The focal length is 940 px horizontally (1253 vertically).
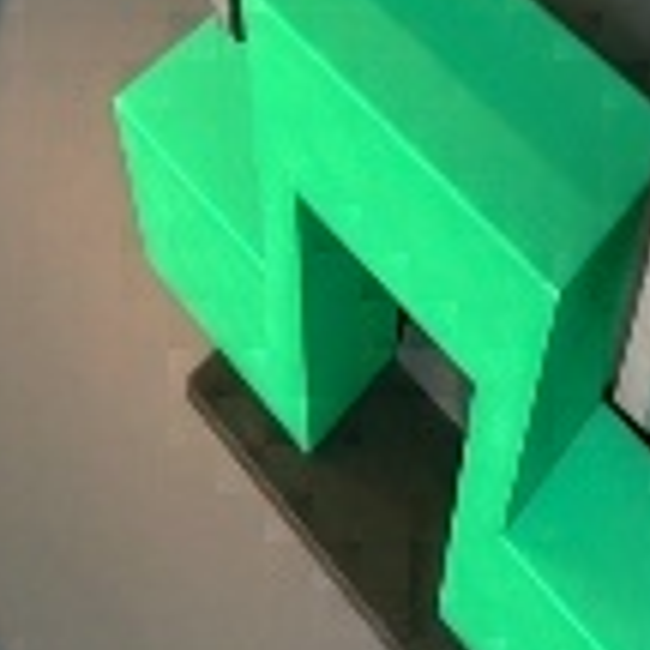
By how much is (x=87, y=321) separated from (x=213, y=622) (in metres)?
0.083

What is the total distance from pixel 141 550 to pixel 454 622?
0.429 feet

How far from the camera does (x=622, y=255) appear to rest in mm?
134

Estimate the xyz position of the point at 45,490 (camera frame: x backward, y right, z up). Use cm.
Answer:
(-32.3, -9.4, -4.2)

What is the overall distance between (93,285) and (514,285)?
0.668 ft

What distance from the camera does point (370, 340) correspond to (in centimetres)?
21.9

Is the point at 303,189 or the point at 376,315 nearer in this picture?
the point at 303,189

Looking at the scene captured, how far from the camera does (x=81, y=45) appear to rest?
0.298 meters

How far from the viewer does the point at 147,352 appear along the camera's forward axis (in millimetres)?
291

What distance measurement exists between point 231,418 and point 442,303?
96 mm

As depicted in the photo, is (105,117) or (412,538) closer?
(412,538)

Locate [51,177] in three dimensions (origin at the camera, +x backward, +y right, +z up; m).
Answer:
(-0.310, -0.088, 0.036)

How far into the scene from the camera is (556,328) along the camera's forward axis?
0.407ft

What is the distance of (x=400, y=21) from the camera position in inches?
5.49

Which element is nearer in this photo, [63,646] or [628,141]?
[628,141]

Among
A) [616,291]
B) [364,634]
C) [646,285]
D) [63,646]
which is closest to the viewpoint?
[646,285]

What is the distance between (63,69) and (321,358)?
14.5 cm

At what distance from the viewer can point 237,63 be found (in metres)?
0.214

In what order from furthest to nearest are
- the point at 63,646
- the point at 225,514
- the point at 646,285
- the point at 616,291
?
1. the point at 63,646
2. the point at 225,514
3. the point at 616,291
4. the point at 646,285

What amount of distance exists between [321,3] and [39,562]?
0.231 meters

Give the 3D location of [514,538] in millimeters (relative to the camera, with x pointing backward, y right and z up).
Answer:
(-162, 33, -28)

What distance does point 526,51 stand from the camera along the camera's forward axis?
137 mm

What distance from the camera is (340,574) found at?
210 mm
